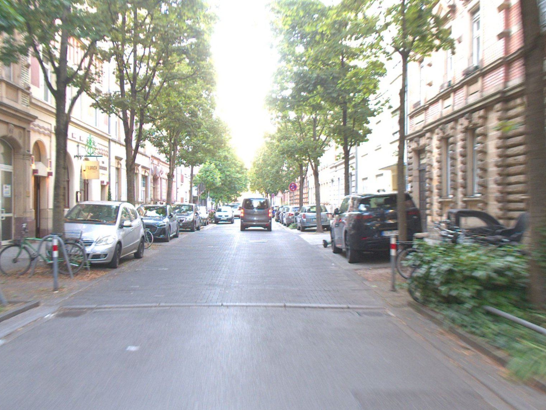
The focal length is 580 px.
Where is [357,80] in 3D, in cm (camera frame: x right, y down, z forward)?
(228, -320, 1571)

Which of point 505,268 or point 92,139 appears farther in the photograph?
point 92,139

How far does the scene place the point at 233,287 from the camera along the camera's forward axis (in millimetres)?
11222

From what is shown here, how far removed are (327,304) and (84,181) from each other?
836 inches

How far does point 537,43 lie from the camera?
6583 millimetres

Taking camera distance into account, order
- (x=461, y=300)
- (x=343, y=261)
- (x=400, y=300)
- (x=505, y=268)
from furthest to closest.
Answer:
1. (x=343, y=261)
2. (x=400, y=300)
3. (x=461, y=300)
4. (x=505, y=268)

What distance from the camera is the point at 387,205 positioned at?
1650 cm

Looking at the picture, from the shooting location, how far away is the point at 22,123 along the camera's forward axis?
1933cm

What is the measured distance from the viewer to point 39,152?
73.1 ft

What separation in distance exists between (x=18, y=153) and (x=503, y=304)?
17.3 metres

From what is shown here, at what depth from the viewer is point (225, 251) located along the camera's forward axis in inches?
755

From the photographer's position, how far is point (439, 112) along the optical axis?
21339mm

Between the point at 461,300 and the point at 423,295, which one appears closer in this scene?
the point at 461,300

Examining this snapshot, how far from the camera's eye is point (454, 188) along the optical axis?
64.5 feet

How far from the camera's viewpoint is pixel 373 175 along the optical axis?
33.4 meters

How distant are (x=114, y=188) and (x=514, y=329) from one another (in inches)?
1157

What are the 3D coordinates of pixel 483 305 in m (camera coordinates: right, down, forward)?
(2.55, 1.17, 7.10)

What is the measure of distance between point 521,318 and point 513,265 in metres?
1.09

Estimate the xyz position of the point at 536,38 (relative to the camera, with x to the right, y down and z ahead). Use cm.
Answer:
(297, -178, 661)

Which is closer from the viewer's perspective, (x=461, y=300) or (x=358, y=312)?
(x=461, y=300)

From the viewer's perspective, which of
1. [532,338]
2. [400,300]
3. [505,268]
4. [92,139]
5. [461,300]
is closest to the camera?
[532,338]

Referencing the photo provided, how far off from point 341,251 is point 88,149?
593 inches

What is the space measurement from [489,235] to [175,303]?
5176 millimetres
